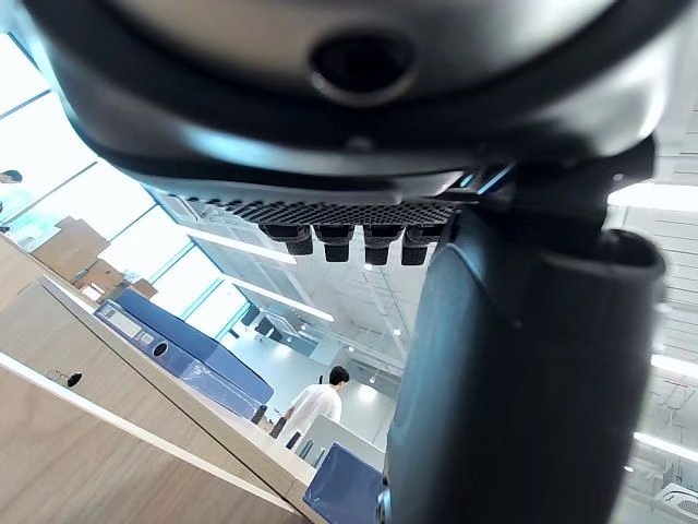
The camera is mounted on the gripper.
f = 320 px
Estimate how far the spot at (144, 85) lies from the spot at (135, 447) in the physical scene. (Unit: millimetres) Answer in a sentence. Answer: The actual distance between the spot at (135, 447) and the spot at (144, 85) is close to 161 millimeters.
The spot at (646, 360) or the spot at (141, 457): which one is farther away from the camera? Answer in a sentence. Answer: For the spot at (646, 360) versus the spot at (141, 457), the deeper object is the spot at (141, 457).
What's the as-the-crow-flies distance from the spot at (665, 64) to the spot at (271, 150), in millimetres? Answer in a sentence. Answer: Taking depth into account, the spot at (665, 64) and the spot at (271, 150) are 52 millimeters apart.
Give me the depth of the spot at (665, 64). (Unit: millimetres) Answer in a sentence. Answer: Measured from the camera, the spot at (665, 64) is 38 millimeters away.
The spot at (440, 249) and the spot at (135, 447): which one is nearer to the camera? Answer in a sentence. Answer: Between the spot at (440, 249) and the spot at (135, 447), the one that comes first in depth is the spot at (440, 249).
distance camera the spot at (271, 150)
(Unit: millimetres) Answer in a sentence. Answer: The spot at (271, 150) sits 48 millimeters from the camera.
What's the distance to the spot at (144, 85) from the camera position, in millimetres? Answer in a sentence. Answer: Measured from the camera, the spot at (144, 85) is 42 millimeters away.
